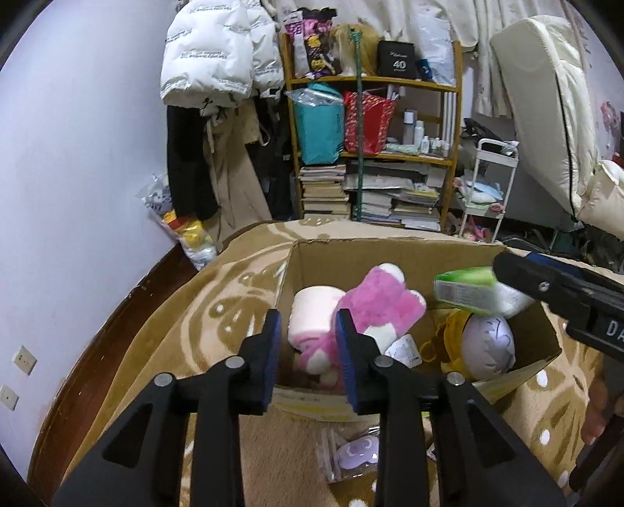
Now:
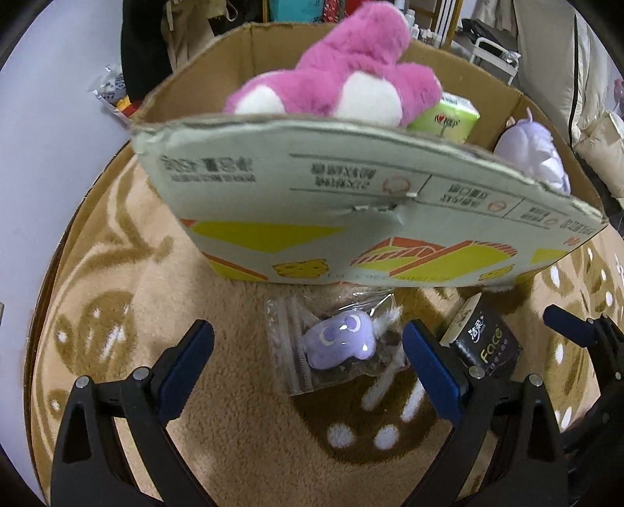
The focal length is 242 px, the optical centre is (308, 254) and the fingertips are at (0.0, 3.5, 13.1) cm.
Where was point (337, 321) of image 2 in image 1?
[358, 442]
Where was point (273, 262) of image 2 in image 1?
[321, 414]
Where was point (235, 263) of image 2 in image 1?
[298, 414]
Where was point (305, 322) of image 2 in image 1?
[338, 443]
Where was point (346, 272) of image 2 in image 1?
[362, 418]
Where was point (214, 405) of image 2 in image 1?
[276, 491]
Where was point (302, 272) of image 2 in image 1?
[337, 418]
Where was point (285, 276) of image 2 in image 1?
[327, 419]
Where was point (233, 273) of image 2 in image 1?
[295, 417]
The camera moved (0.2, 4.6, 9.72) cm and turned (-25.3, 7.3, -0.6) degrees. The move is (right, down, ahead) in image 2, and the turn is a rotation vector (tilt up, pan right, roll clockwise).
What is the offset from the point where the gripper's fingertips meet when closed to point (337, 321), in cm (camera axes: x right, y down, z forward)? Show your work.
Match in image 1: (358, 442)
Lens distortion: too large to triangulate
Estimated depth ≈ 12.8 cm
Right of the camera = (x − centre x) × depth / focal length = (337 − 308) × 12.8 / 242 = 1.5 cm
Down from the camera = (y − centre y) × depth / focal length = (321 − 254) × 12.8 / 242 = 3.5 cm
From the fingertips = (right, down, depth) − fingertips = (1.5, 3.5, 12.8) − (0.0, 3.5, 13.1) = (1.5, 0.0, -0.3) cm
Would closing now pinch that exact spot? yes
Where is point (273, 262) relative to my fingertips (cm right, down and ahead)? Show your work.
Match in image 1: (321, 414)
Lens distortion: too large to triangulate
Estimated depth ≈ 11.1 cm
Right of the camera = (x − centre x) × depth / focal length = (273 − 308) × 11.1 / 242 = -1.6 cm
Down from the camera = (y − centre y) × depth / focal length = (262 − 254) × 11.1 / 242 = 0.4 cm
From the fingertips = (right, down, depth) − fingertips = (-1.6, 0.4, 11.1) − (0.0, 3.5, 13.1) = (-1.6, -3.1, -2.0) cm
Would closing now pinch that exact spot? no
